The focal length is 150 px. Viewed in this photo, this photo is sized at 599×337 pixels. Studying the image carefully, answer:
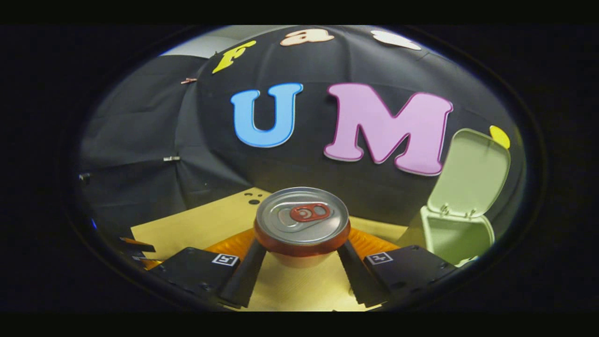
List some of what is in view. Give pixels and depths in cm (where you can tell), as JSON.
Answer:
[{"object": "red metal pop can", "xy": [302, 223], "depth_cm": 8.6}, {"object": "pale wooden desktop", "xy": [196, 224], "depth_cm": 53.2}, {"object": "pale green plastic garbage bin", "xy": [456, 236]}]

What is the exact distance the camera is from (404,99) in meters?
0.27

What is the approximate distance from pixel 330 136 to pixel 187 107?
0.73 m

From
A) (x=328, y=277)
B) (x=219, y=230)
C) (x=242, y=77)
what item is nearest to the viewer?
(x=328, y=277)

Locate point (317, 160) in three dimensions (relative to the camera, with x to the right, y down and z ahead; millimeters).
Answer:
(61, -46, 496)

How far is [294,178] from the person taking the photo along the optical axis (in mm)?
586

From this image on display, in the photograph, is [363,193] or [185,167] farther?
[185,167]

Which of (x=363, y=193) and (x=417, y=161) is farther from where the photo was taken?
(x=363, y=193)

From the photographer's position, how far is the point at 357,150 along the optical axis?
40.7cm

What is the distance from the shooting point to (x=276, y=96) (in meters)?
0.45

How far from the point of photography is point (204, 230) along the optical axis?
510 mm

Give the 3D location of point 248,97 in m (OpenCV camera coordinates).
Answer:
(-0.201, -0.334, 0.486)

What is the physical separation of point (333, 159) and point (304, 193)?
1.242 ft

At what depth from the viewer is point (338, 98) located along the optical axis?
1.190 feet

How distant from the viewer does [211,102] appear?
544mm

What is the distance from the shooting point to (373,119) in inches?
13.40

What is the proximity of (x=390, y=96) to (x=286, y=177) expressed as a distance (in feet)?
1.64

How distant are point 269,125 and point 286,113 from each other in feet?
0.29
